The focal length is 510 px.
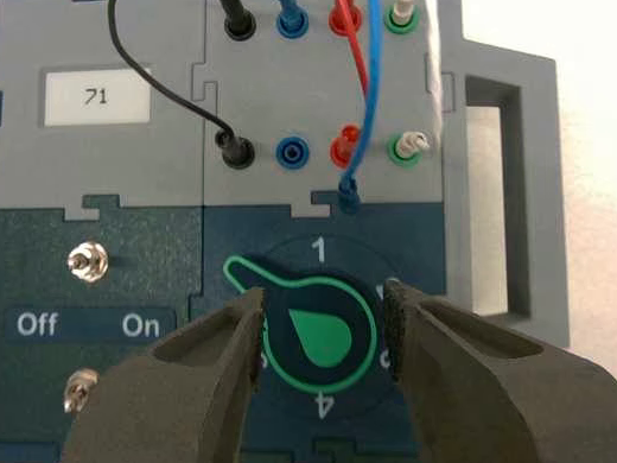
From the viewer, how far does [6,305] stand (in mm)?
216

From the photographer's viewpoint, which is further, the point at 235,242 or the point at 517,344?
the point at 235,242

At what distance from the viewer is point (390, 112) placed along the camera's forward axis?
0.209 metres

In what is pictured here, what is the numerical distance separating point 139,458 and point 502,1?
0.301 metres

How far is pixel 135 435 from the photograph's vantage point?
0.070 metres

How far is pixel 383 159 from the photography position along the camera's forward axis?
209 mm

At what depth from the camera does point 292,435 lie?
0.205 m

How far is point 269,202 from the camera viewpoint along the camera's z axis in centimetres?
21.1

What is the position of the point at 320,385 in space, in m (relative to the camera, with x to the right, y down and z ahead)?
(0.004, 0.055, 0.185)

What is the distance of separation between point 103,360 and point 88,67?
129mm

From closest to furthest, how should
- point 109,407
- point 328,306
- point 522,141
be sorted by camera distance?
point 109,407, point 328,306, point 522,141

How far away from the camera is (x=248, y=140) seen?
210mm

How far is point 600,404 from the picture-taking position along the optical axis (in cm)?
7.6

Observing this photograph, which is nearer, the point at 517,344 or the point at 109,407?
the point at 109,407

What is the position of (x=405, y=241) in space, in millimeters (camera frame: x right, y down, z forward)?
(39, 4, 206)

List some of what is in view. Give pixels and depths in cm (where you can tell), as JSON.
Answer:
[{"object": "black wire", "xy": [153, 82]}, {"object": "display", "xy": [99, 99], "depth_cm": 21.9}, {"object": "blue wire", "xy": [375, 48]}]

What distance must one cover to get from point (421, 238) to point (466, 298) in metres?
0.030

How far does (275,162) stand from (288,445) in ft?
0.379
